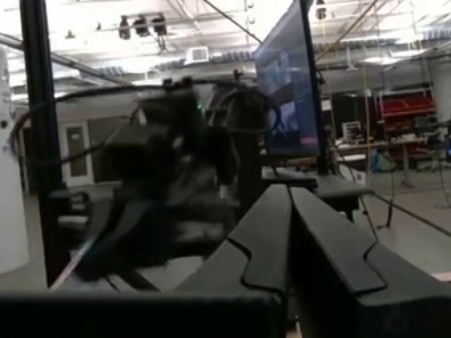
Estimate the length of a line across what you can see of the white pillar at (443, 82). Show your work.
Actual size ≈ 70.6 cm
Edge pixels: (441, 61), (449, 118)
Size in pixels = √((449 − 441)² + (118 − 61)²) = 58 px
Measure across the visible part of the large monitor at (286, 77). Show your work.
Actual size ≈ 42.1 cm
Edge pixels: (279, 20), (296, 155)
Size in pixels = √((296 − 279)² + (155 − 20)²) = 136 px
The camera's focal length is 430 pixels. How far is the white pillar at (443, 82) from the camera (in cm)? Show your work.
Distance from the camera = focal length × actual size ÷ size in pixels = 430 × 70.6 ÷ 58 = 523.4 cm
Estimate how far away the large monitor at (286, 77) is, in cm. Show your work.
Distance from the camera = focal length × actual size ÷ size in pixels = 430 × 42.1 ÷ 136 = 133.1 cm
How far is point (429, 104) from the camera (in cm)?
535.5
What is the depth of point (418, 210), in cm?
488.9
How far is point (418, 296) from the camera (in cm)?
5.6
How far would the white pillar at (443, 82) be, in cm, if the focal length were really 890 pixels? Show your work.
Distance from the camera = focal length × actual size ÷ size in pixels = 890 × 70.6 ÷ 58 = 1083.3 cm
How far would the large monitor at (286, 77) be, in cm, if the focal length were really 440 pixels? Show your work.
Distance from the camera = focal length × actual size ÷ size in pixels = 440 × 42.1 ÷ 136 = 136.2 cm
